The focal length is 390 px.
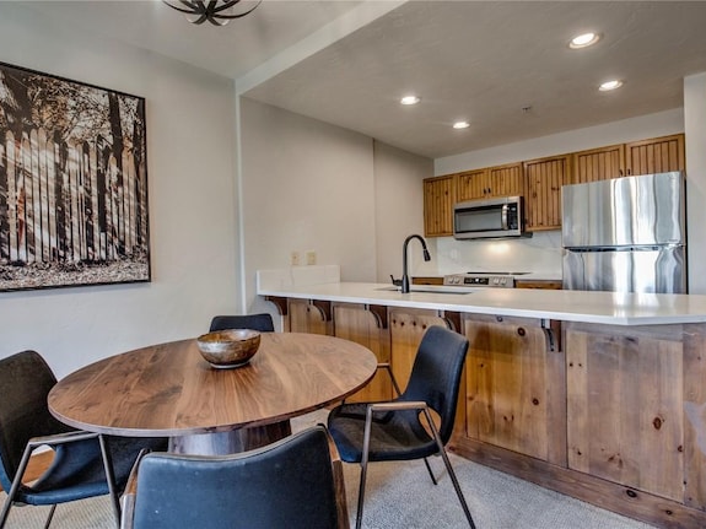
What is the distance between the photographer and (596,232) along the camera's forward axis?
135 inches

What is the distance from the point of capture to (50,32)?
86.8 inches

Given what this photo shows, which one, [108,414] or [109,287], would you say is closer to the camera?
[108,414]

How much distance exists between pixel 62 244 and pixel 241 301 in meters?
1.27

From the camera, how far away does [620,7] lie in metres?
2.11

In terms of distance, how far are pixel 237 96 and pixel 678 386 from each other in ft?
10.7

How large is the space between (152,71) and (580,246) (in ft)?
12.1

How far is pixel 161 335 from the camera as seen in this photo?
8.74 feet

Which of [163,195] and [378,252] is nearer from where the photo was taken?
[163,195]

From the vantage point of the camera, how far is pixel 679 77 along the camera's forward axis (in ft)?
9.86

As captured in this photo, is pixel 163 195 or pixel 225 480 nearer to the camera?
pixel 225 480

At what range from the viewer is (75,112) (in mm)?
2264

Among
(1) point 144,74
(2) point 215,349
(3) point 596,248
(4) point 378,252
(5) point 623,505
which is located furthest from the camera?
(4) point 378,252

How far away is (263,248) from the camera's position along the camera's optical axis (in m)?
3.26

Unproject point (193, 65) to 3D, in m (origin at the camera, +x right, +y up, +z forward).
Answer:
(-1.17, 1.46, 2.85)

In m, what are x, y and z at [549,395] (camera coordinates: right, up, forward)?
(0.97, -0.65, 1.97)

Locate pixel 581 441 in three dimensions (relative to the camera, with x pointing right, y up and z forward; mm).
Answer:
(1077, -834, 1886)

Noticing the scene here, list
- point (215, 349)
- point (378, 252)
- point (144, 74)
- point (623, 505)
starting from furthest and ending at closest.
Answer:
point (378, 252) > point (144, 74) > point (623, 505) > point (215, 349)

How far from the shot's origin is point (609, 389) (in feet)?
5.94

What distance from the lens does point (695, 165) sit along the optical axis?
296 cm

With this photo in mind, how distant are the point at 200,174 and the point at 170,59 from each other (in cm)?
81

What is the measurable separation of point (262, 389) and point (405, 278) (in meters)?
1.63

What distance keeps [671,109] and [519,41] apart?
233cm
